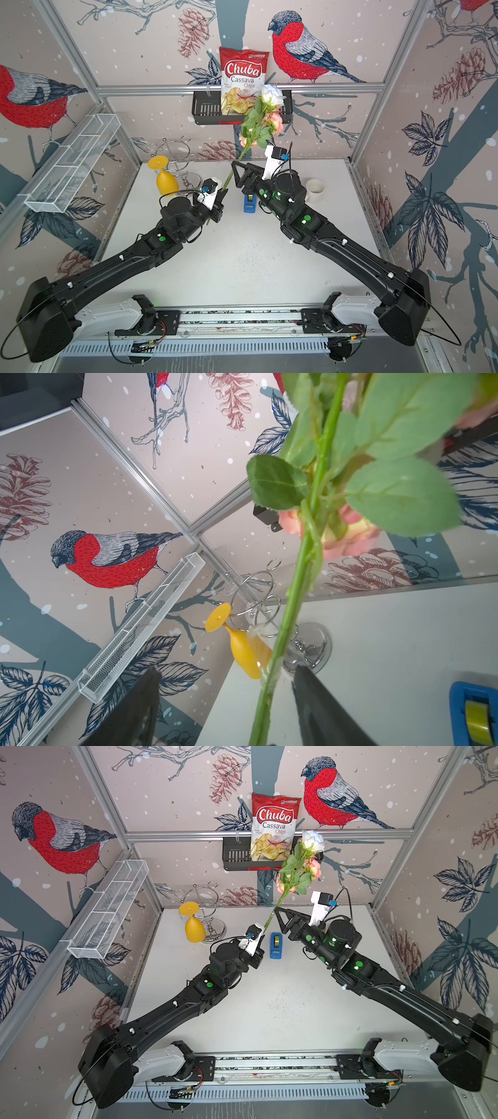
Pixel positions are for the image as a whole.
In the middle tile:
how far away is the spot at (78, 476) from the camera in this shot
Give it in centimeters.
59.5
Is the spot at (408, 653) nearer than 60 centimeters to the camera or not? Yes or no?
Yes.
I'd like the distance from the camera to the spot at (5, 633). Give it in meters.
0.435
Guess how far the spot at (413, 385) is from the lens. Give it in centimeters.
6.8
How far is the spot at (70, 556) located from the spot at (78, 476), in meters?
0.240
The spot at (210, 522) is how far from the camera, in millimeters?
706
